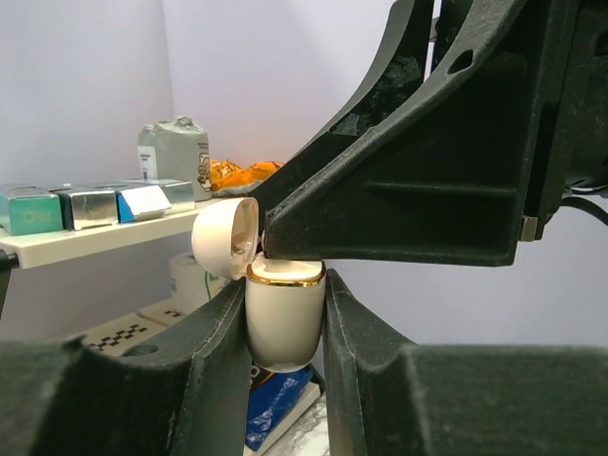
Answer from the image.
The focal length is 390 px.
Depth to the surface at 506,117, please. (Unit: cm) Use a full sentence.
The surface at 506,117 is at a depth of 12.4 centimetres.
Am I right that the surface at 408,226 is closer to the camera than the surface at 383,311, or not? Yes or no?
yes
Find the distance between the surface at 452,284 and the camera. (Unit: cm) Use a full sentence.
The z-distance from the camera to the surface at 452,284 is 71.6 centimetres.
How far does the surface at 198,87 lie from the point of view of this shot in cm? Use a full sentence.
In camera coordinates, the surface at 198,87 has a depth of 82.6 centimetres.
What's the distance to the surface at 367,291 from the camera position in cm? Use a full sentence.
The camera depth at the surface at 367,291 is 78.2 centimetres.
